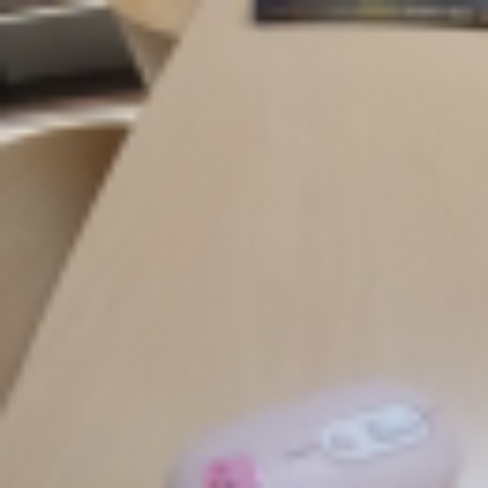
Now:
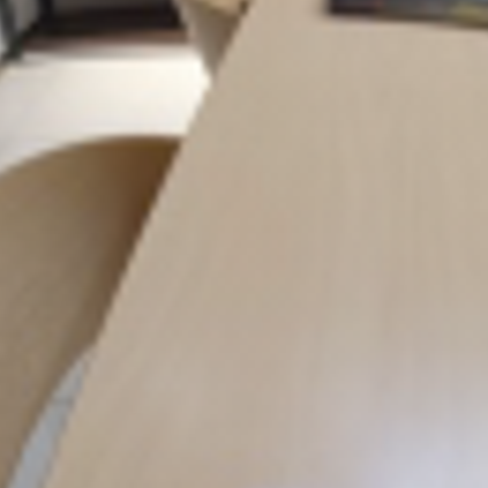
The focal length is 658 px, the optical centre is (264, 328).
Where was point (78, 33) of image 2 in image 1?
[26, 101]
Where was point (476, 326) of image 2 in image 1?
[378, 204]
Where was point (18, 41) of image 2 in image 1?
out of view
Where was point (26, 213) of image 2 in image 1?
[7, 189]
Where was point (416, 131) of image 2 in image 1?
[326, 92]
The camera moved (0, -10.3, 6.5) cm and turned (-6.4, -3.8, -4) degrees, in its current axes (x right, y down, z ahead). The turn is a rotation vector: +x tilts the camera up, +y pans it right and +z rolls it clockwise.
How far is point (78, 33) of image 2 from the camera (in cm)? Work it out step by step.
Match in image 1: (26, 101)
Lens distortion: too large to triangulate
Depth: about 212.3 cm
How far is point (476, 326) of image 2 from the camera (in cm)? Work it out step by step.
Match in image 1: (378, 204)
Lens distortion: too large to triangulate
Depth: about 28.0 cm
